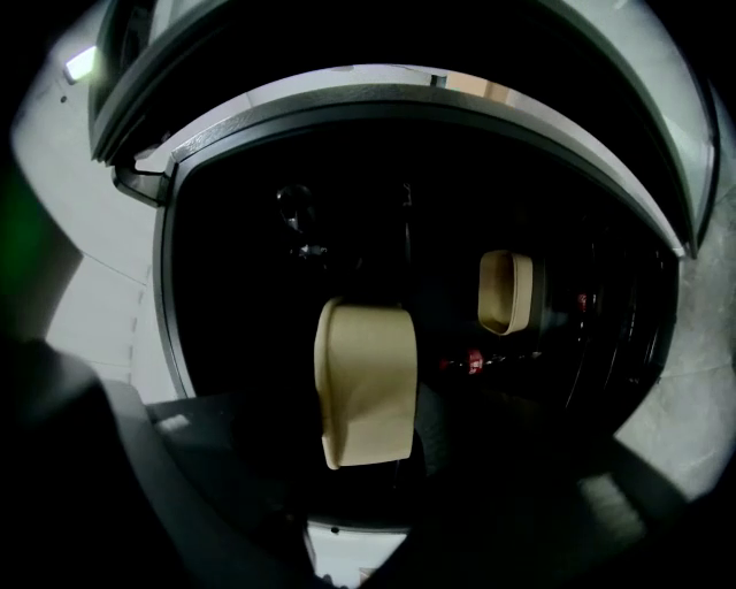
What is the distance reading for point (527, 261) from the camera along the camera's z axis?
10.07 inches

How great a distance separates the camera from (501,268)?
32.9 centimetres
